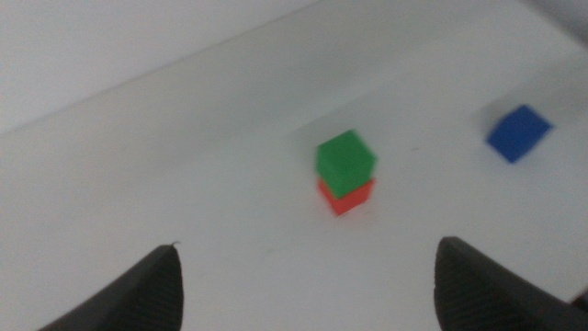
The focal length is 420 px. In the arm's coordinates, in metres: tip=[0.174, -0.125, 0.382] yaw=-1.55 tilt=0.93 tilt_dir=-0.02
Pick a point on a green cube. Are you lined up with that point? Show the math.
Green cube: at (345, 159)
Going straight down, the gripper lands: below the image
Offset right in the image ≈ 0.065 m
Offset up in the image ≈ 0.212 m
Image right, in the arm's axes = (cos(yaw), sin(yaw)) = (cos(-1.55), sin(-1.55)) = (0.021, -1.000)
Image up, in the arm's axes = (-sin(yaw), cos(yaw)) = (1.000, 0.021)
Move = offset right × image right + offset up × image up = 0.065 × (0.021, -1.000) + 0.212 × (1.000, 0.021) = (0.213, -0.061) m
New position = tip + move = (0.174, -0.125) + (0.213, -0.061) = (0.387, -0.186) m
Distance to move = √(0.213² + (-0.061)²) = 0.222 m
Lined up (within 0.02 m)? 0.222 ≥ 0.02, so no
